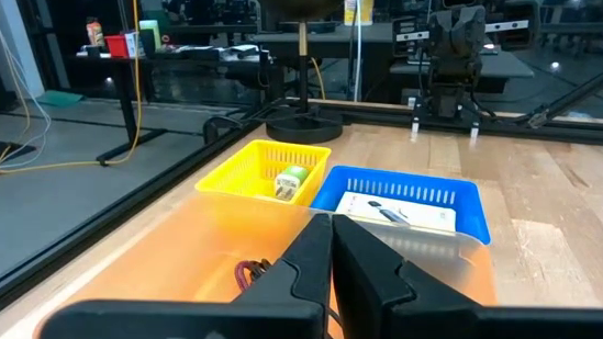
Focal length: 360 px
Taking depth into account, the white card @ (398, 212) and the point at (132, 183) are 248.8cm apart.
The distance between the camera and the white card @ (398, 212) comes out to 36.9cm.
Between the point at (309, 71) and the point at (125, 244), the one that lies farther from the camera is the point at (309, 71).
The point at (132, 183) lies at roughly 248.6cm from the camera.
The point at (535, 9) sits 46.8cm from the camera.
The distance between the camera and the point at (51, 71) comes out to 452.4cm.
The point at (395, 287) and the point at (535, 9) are 54.6cm apart.
